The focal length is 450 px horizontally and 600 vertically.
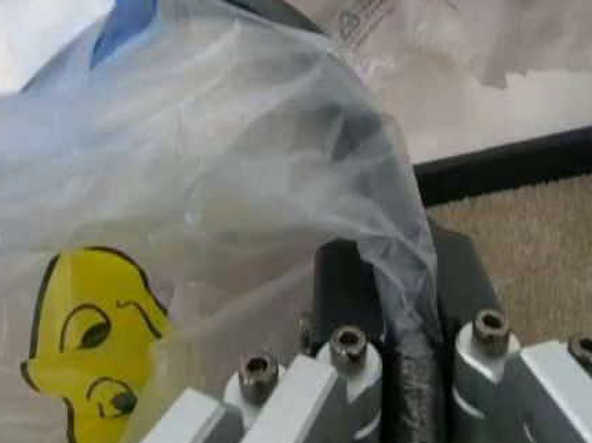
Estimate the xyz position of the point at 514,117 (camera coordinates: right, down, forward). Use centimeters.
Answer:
(23.3, -8.3, 45.6)

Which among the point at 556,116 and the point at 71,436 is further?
the point at 556,116

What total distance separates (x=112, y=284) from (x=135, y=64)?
57 mm

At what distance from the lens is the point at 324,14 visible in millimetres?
368

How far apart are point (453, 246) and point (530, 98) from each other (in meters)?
0.40

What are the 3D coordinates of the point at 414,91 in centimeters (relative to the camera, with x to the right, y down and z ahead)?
(12.4, -10.1, 45.5)

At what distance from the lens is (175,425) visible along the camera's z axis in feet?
0.24

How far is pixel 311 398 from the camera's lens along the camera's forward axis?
0.07 m

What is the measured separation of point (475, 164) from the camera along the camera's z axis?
495mm

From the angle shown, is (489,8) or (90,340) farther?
(489,8)

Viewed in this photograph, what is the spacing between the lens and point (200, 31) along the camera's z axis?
0.14 metres

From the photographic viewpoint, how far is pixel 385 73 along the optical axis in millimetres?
398

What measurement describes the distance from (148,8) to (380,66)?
283 millimetres

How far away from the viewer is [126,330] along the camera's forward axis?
0.528 ft

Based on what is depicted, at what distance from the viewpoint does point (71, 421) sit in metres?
0.16

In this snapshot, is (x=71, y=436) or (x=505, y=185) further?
(x=505, y=185)

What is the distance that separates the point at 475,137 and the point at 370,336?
0.44 m

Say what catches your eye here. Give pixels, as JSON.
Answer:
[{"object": "bag", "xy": [173, 193]}]
